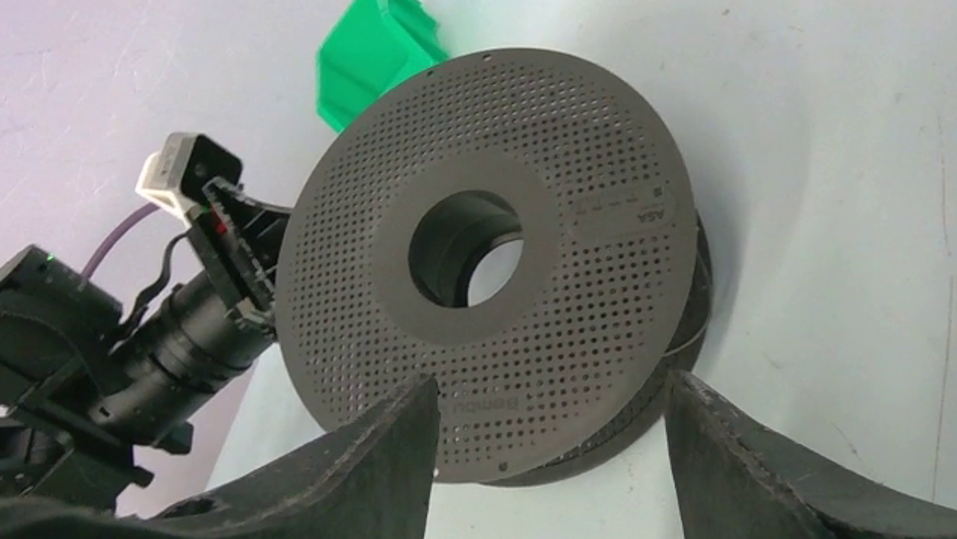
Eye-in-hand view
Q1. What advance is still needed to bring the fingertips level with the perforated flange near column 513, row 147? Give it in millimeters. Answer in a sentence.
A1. Moving straight along its axis, the tool tip reaches the level of the perforated flange near column 513, row 147 after 148 mm.

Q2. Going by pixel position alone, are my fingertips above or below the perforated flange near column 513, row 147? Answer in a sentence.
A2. In the picture, the fingertips are below the perforated flange near column 513, row 147.

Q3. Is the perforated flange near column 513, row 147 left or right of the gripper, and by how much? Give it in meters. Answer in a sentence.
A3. The off-center distance of the perforated flange near column 513, row 147 from the gripper centerline is 0.016 m to the left.

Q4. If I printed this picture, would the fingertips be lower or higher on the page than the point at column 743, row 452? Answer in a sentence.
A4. The fingertips are higher in the picture.

